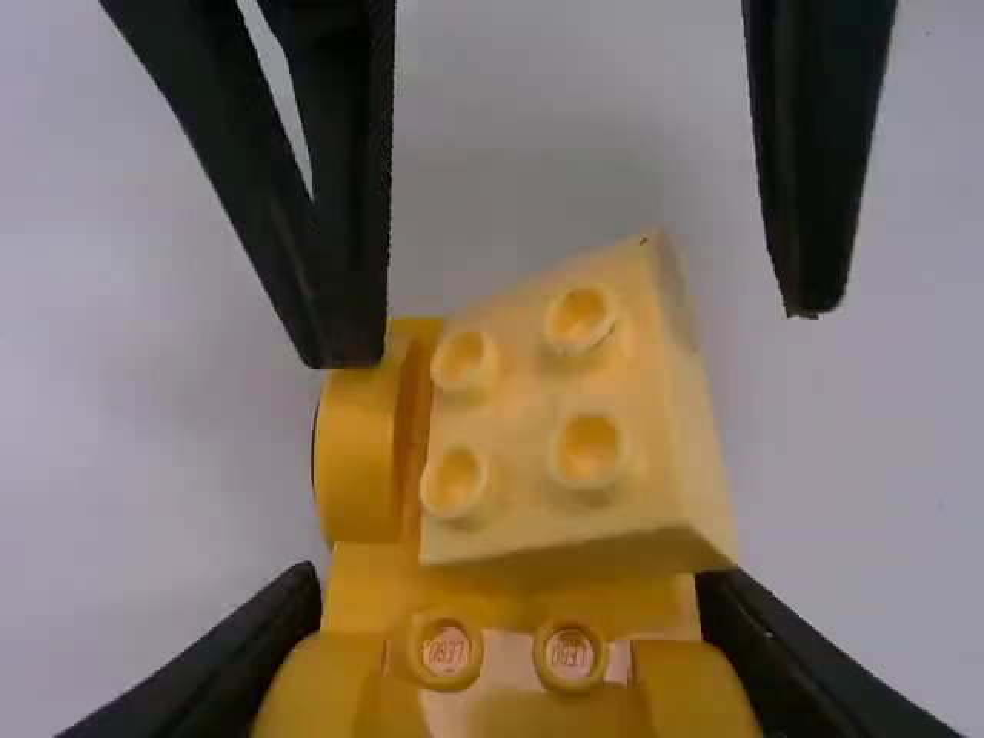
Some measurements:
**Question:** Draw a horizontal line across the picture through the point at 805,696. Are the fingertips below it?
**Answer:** No.

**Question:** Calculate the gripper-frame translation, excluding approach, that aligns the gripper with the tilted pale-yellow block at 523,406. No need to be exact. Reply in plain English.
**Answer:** Aligning the claw with the tilted pale-yellow block at 523,406 in the tool frame takes 0 cm to the right and 4 cm up.

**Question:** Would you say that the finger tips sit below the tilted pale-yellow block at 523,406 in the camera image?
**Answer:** Yes.

